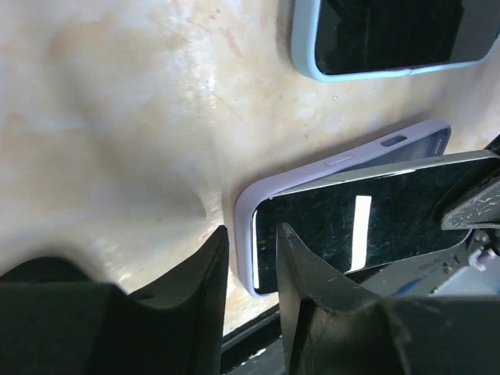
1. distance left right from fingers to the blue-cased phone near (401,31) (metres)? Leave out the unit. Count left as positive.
-0.066
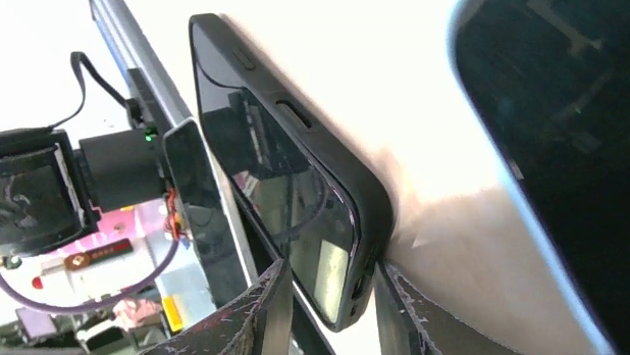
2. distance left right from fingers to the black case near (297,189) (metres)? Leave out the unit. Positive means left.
0.015
